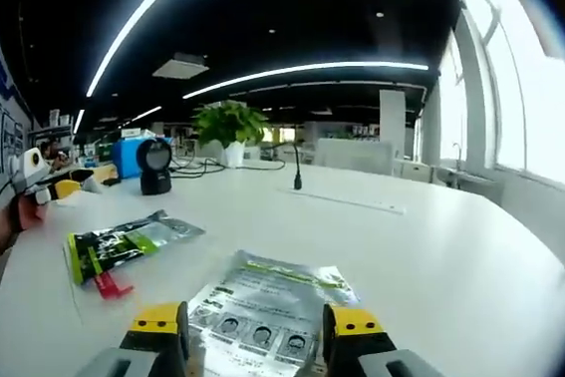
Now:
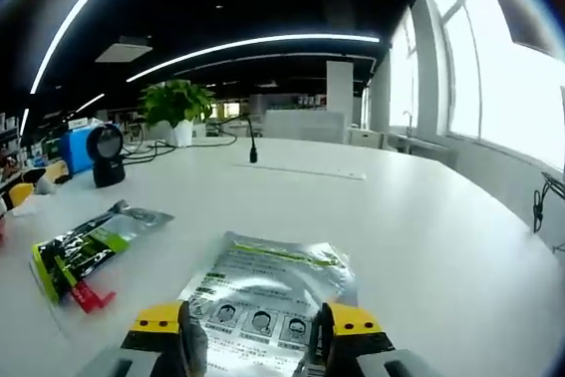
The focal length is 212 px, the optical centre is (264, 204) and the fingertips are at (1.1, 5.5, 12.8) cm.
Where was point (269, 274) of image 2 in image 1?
[275, 293]
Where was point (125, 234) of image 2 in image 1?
[156, 240]
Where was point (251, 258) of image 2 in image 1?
[260, 277]
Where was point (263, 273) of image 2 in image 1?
[270, 292]
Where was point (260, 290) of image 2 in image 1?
[265, 308]
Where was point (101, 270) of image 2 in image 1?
[126, 266]
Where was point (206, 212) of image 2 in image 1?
[236, 232]
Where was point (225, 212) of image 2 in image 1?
[258, 234]
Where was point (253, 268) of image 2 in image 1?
[261, 287]
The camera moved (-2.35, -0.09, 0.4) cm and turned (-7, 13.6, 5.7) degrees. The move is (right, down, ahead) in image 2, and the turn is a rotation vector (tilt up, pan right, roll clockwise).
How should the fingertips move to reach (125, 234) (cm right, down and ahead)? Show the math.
In image 1: (156, 240)
Lens distortion: too large to triangulate
Depth by eye ≈ 17.6 cm
Right of the camera ≈ -13.9 cm
Down from the camera ≈ 3.1 cm
Offset = (right, down, depth) − fingertips = (-13.9, 3.1, 17.6) − (1.1, 5.5, 12.8) = (-15.0, -2.4, 4.8) cm
Is that point where the fingertips would close? no
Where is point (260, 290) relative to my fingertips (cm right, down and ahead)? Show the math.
In image 1: (265, 308)
Lens distortion: small
With the camera's turn undone = (265, 308) rotated by (7, -13.6, -5.7) degrees = (224, 281)
Shift in x = 224 − 260 = -36 px
Pixels from centre = 224 − 264 = -40 px
Depth = (focal length × move right − pixels from centre × move ahead) / shift = (212 × (-2.35) − (-40) × 0.4) / (-36) = (-498.2 − (-16)) / (-36) = -482.2 / (-36) = 13.4 cm
Right of the camera ≈ -0.3 cm
Down from the camera ≈ 5.8 cm
Offset = (right, down, depth) − fingertips = (-0.3, 5.8, 13.4) − (1.1, 5.5, 12.8) = (-1.4, 0.3, 0.6) cm
Is that point where the fingertips would close? maybe
